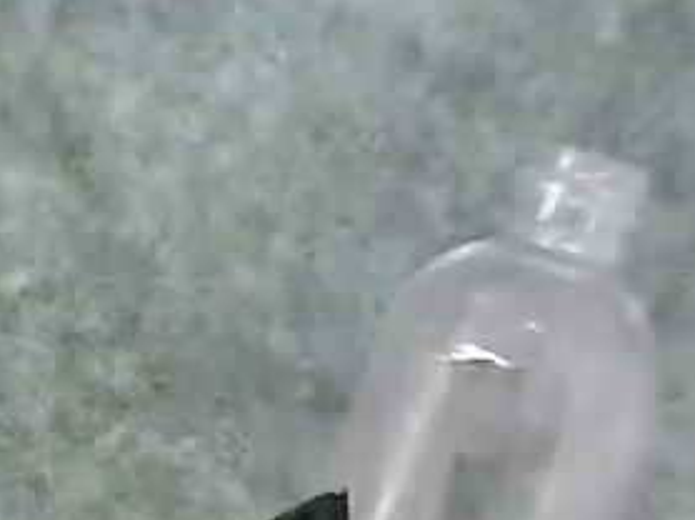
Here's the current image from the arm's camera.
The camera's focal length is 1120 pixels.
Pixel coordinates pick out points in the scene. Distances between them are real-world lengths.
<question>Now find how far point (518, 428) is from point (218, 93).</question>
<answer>7.1 cm</answer>
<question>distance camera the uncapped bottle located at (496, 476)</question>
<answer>18.5 cm</answer>
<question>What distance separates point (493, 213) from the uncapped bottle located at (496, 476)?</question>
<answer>4.4 cm</answer>
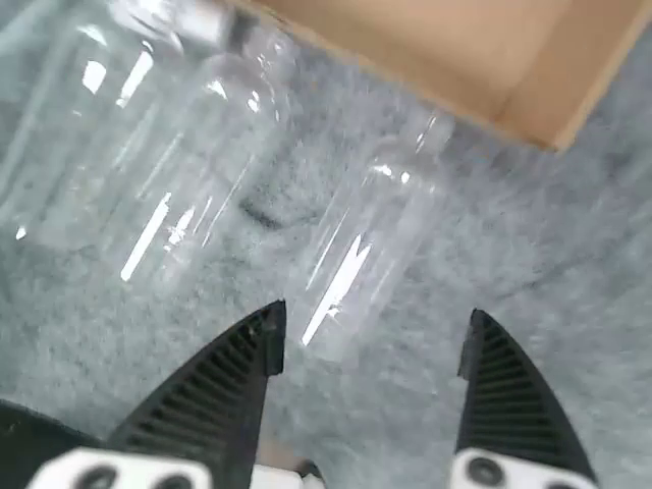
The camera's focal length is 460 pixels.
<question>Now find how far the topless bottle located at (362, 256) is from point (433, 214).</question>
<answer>3.9 cm</answer>
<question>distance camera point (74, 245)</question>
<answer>21.6 cm</answer>
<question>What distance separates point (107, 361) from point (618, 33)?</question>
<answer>26.3 cm</answer>
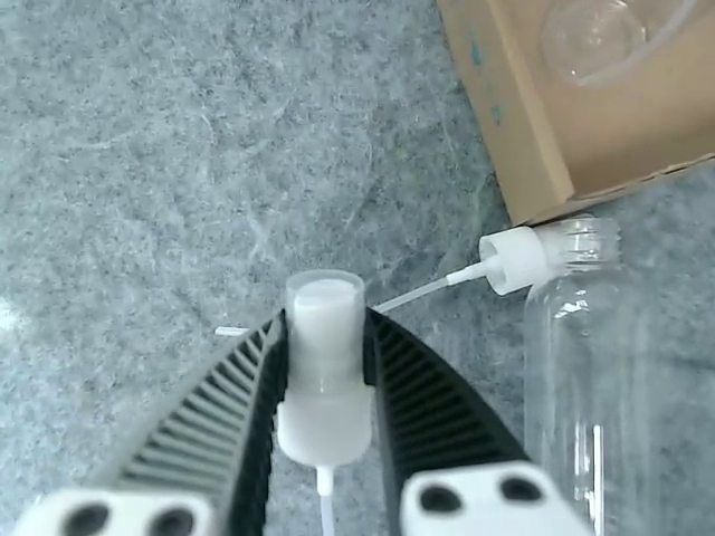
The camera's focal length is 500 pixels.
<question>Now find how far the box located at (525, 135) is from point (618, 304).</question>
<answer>7.9 cm</answer>
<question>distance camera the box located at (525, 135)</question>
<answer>15.2 cm</answer>
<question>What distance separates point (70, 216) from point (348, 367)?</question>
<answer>14.6 cm</answer>
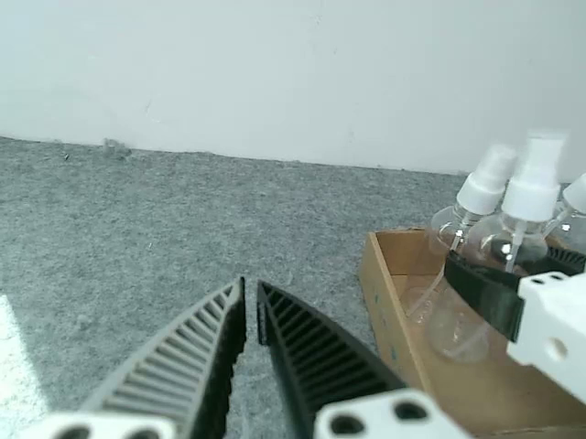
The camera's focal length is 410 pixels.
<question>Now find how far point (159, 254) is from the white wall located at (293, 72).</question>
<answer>21.8 cm</answer>
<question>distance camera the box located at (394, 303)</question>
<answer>26.3 cm</answer>
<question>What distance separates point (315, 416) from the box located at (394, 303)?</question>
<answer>19.7 cm</answer>
